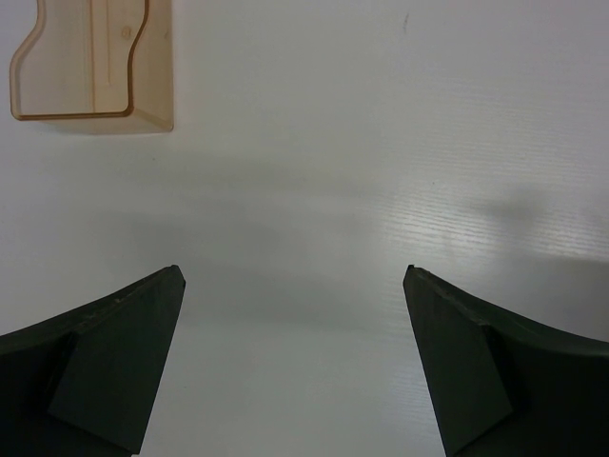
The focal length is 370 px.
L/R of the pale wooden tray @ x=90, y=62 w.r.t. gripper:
left
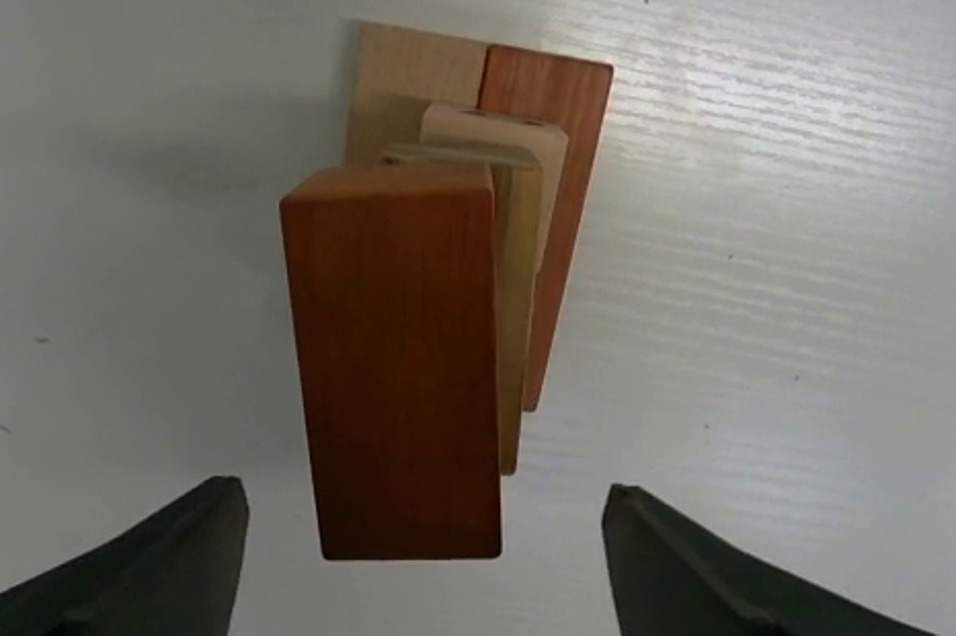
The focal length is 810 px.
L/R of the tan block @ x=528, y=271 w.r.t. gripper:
right
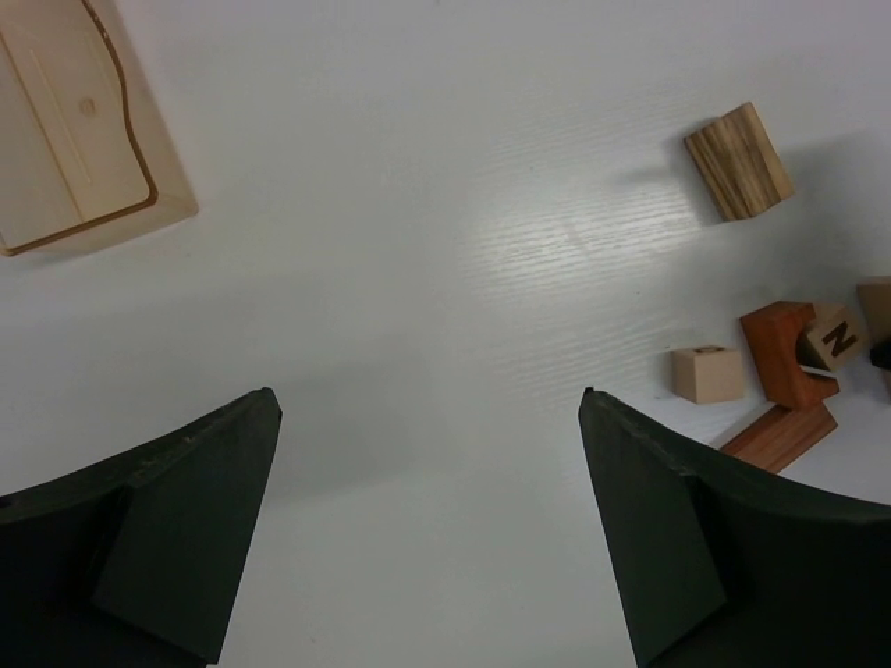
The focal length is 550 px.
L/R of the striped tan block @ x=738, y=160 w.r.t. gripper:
right
